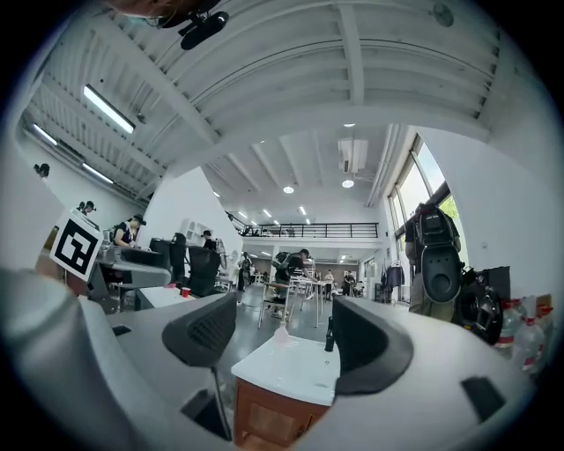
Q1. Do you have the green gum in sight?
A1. No

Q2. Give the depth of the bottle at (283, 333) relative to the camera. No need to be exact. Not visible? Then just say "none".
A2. Approximately 0.6 m

